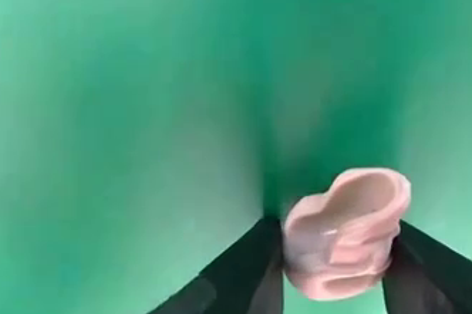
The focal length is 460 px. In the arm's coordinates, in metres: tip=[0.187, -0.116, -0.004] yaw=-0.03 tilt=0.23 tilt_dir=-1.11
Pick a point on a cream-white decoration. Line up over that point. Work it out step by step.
Cream-white decoration: at (346, 233)
Spot straight below the gripper: (332, 240)
Error right in the image ~ 0.000 m
Error up in the image ~ 0.014 m
Image right, in the arm's axes = (cos(yaw), sin(yaw)) = (cos(-0.03), sin(-0.03)) = (1.000, -0.030)
Image up, in the arm's axes = (-sin(yaw), cos(yaw)) = (0.030, 1.000)
Move = error right * image right + error up * image up = 0.000 * (1.000, -0.030) + 0.014 * (0.030, 1.000) = (0.000, 0.014) m
Target = tip + move = (0.187, -0.116) + (0.000, 0.014) = (0.187, -0.102) m
Distance to move = sqrt(0.000**2 + 0.014**2) = 0.014 m
Lined up before moving (within 0.02 m)? 0.014 < 0.02, so yes
